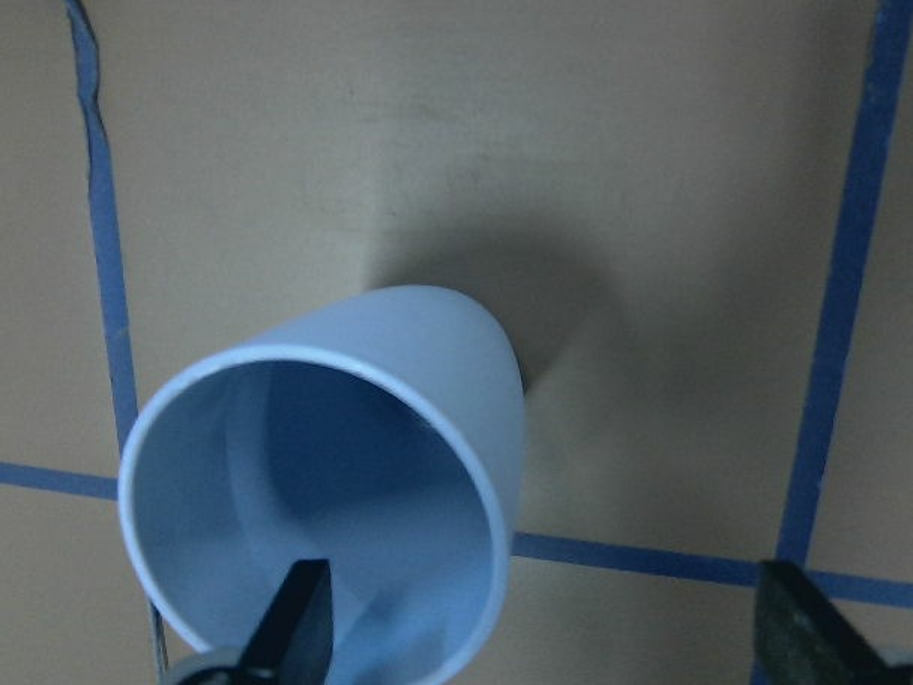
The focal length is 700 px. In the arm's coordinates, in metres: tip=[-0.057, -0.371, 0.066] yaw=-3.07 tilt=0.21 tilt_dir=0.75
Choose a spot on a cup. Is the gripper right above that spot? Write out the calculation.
Cup: pixel (352, 437)
Spot straight below the gripper: (560, 442)
Error right in the image ≈ -0.062 m
Error up in the image ≈ 0.010 m
Image right, in the arm's axes = (cos(yaw), sin(yaw)) = (cos(-3.07), sin(-3.07)) = (-0.997, -0.072)
Image up, in the arm's axes = (-sin(yaw), cos(yaw)) = (0.072, -0.997)
Move = error right × image right + error up × image up = -0.062 × (-0.997, -0.072) + 0.010 × (0.072, -0.997) = (0.063, -0.006) m
New position = tip + move = (-0.057, -0.371) + (0.063, -0.006) = (0.006, -0.377) m
Length of the move = √(0.063² + (-0.006)²) = 0.063 m
Lined up (within 0.02 m)? 0.063 ≥ 0.02, so no
